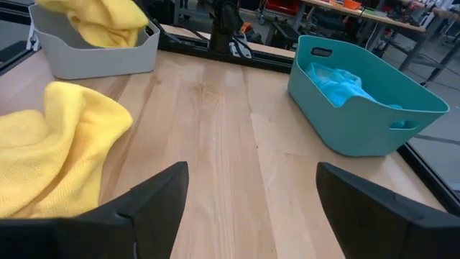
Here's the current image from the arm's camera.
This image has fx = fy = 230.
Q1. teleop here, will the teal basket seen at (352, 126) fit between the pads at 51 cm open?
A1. yes

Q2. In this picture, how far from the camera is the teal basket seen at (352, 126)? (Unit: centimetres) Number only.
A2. 36.3

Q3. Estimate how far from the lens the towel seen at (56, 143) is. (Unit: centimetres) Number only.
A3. 23.0

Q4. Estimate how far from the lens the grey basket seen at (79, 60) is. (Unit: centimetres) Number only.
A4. 38.2

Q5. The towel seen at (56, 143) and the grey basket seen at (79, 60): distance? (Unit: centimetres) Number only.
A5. 21.3

